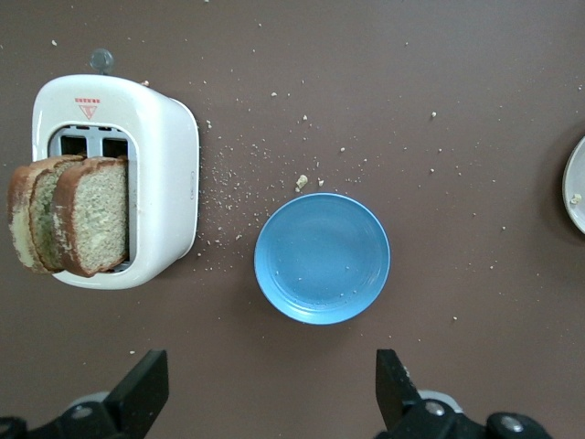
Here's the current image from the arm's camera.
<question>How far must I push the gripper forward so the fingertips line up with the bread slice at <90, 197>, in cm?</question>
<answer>15.0 centimeters ahead.</answer>
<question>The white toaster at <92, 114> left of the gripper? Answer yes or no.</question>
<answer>yes</answer>
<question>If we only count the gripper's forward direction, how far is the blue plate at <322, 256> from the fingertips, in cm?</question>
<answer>36.8 centimeters.</answer>
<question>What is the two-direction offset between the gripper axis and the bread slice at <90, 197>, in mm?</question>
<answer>Move 170 millimeters to the left and 72 millimeters up.</answer>
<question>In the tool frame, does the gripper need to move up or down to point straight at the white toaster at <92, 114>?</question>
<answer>Shift up.</answer>
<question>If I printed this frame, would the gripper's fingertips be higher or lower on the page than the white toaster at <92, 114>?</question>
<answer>The gripper's fingertips are lower in the frame.</answer>
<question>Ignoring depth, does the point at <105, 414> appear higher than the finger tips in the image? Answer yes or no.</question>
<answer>No.</answer>
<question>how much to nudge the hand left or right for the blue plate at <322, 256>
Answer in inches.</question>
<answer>Looks like 1.9 inches to the right.</answer>
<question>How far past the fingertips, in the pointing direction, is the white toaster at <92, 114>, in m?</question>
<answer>0.192 meters ahead.</answer>
